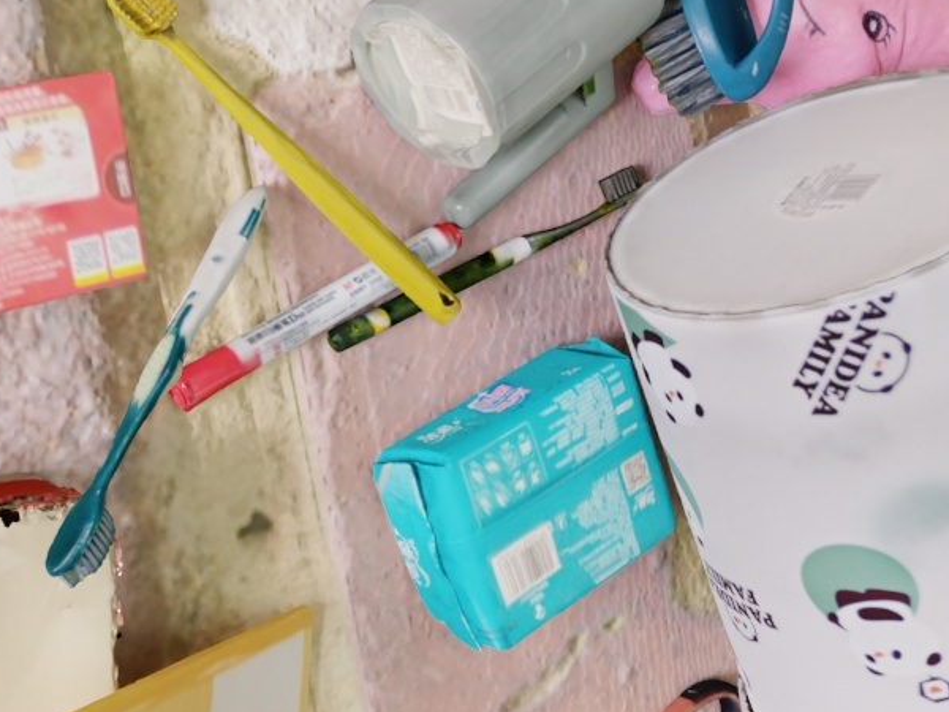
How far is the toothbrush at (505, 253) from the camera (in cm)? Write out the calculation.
Opposite edges: (331, 348), (645, 174)
Physical size across the view ≈ 15.7 cm
Size in pixels = √((645 - 331)² + (348 - 174)²) = 359 px
Focal length ≈ 1450 px
Depth = focal length × physical size / size in pixels = 1450 × 15.7 / 359 = 63.4 cm
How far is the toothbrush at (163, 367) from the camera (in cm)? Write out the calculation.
Opposite edges: (262, 187), (64, 585)
Physical size across the view ≈ 15.6 cm
Size in pixels = √((262 - 64)² + (585 - 187)²) = 445 px
Depth = focal length × physical size / size in pixels = 1450 × 15.6 / 445 = 50.8 cm
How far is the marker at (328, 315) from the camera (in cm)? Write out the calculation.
Opposite edges: (169, 397), (461, 230)
Physical size across the view ≈ 13.5 cm
Size in pixels = √((461 - 169)² + (397 - 230)²) = 336 px
Depth = focal length × physical size / size in pixels = 1450 × 13.5 / 336 = 58.3 cm
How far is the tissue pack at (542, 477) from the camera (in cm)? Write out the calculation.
Opposite edges: (406, 569), (648, 421)
Physical size across the view ≈ 12.3 cm
Size in pixels = √((648 - 406)² + (569 - 421)²) = 284 px
Depth = focal length × physical size / size in pixels = 1450 × 12.3 / 284 = 62.8 cm
